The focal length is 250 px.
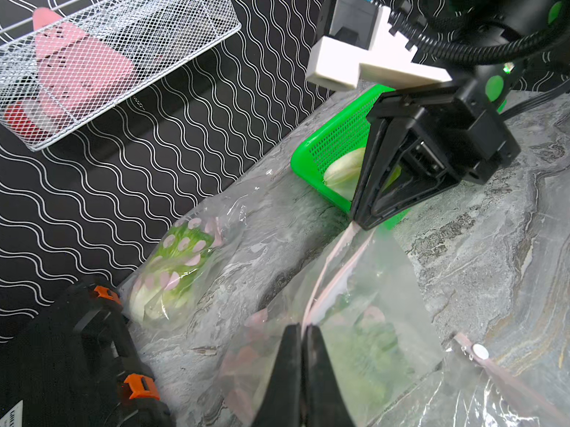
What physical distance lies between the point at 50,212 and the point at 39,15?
1.019 feet

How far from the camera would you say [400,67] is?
6.12 inches

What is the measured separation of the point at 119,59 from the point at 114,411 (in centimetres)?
44.7

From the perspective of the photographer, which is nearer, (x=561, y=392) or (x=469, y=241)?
(x=561, y=392)

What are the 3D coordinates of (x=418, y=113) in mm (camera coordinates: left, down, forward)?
(-94, -66, 163)

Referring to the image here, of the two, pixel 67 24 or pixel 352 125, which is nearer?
pixel 67 24

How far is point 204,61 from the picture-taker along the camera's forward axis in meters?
0.581

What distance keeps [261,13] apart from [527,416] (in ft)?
2.751

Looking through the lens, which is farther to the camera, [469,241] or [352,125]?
[352,125]

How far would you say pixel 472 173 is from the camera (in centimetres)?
17.2

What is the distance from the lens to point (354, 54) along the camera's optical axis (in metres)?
0.154

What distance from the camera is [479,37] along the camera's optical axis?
0.157 metres

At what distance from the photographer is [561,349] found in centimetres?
25.9

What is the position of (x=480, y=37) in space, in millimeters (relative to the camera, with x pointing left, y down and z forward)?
(-139, -117, 157)

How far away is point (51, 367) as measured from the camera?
420 mm

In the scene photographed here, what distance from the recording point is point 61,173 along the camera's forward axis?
49.4 centimetres

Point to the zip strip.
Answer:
(334,275)

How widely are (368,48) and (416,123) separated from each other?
58mm
